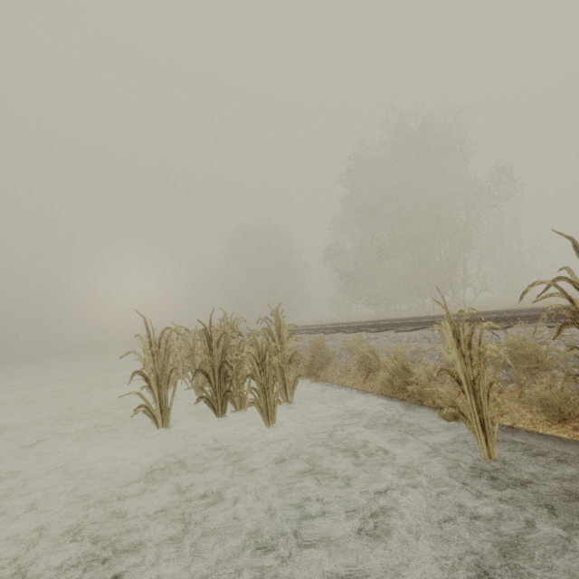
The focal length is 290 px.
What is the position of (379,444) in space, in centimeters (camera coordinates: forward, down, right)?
(324, 174, 101)

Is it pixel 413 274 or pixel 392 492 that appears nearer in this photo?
pixel 392 492

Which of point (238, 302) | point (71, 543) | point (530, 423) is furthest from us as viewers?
point (238, 302)

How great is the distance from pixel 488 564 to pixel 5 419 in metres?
10.2

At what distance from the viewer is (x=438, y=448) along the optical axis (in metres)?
2.92

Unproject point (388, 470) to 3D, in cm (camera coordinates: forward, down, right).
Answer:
(272, 171, 93)

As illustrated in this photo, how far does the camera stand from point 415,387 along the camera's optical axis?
401 centimetres

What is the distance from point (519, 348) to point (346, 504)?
2.48m

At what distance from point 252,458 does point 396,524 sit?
1838 millimetres

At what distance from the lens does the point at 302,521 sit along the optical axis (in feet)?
7.34

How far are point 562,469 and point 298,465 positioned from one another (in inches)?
89.4

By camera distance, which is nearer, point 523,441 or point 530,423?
point 523,441

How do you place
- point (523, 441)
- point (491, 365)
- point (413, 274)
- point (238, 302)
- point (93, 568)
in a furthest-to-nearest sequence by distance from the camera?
point (238, 302) → point (413, 274) → point (491, 365) → point (523, 441) → point (93, 568)

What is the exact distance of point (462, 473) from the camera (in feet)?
8.12

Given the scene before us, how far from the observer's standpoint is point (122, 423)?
223 inches

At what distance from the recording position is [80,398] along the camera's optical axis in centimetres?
900

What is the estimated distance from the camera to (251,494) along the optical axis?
8.91 ft

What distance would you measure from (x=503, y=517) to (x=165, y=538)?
2.49m

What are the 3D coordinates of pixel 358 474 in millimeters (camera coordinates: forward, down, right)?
(2762, 1765, 660)

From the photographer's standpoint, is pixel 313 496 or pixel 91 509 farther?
pixel 91 509

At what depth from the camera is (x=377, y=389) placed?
434cm

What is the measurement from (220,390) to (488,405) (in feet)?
12.3

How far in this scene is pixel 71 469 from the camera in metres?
3.83
